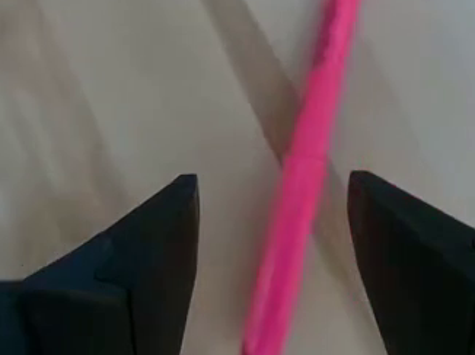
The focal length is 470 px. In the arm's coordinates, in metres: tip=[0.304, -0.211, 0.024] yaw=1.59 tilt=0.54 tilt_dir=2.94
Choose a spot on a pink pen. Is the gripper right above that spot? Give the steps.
Pink pen: pixel (316, 122)
Where the gripper would land: (257, 197)
Error right in the picture ≈ 0.015 m
Error up in the picture ≈ 0.021 m
Picture right, in the arm's axes = (cos(yaw), sin(yaw)) = (cos(1.59), sin(1.59)) = (-0.019, 1.000)
Picture up, in the arm's axes = (-sin(yaw), cos(yaw)) = (-1.000, -0.019)
Move = error right · picture right + error up · picture up = 0.015 · (-0.019, 1.000) + 0.021 · (-1.000, -0.019) = (-0.021, 0.015) m
New position = tip + move = (0.304, -0.211) + (-0.021, 0.015) = (0.283, -0.196) m
Distance to move = √((-0.021)² + 0.015²) = 0.026 m
Lined up (within 0.02 m)? 0.026 ≥ 0.02, so no
